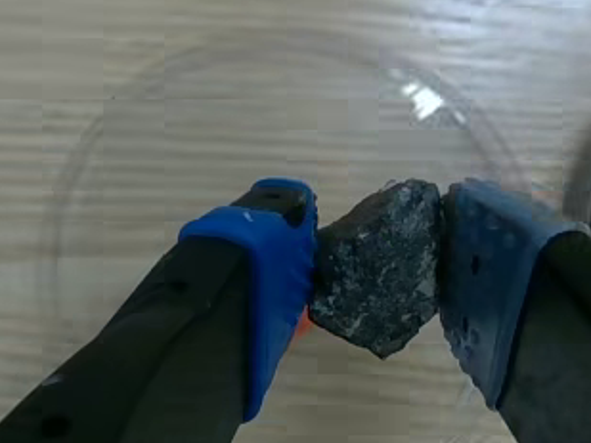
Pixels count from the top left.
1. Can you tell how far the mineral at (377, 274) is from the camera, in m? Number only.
0.139
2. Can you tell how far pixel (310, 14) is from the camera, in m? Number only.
0.154
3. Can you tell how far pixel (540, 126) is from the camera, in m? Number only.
0.157
